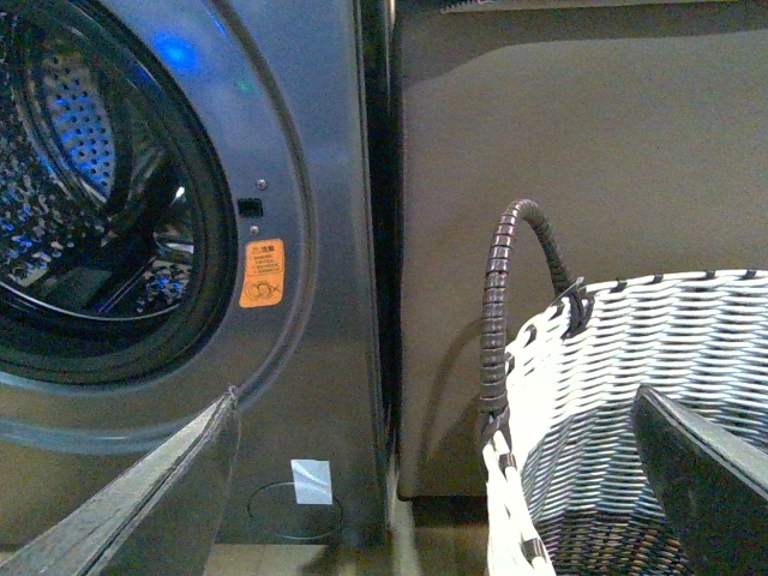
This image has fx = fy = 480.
For the fingertips to be even with the machine at (312, 181), the arm must advance 10.5 inches.
To center on the white woven basket at (624, 348), the arm must translate right.
The lateral move that lines the hand up with the machine at (312, 181) is 2.4 inches to the left.
Relative to the gripper, the dark wrapped handle at (495, 300) is on the right.
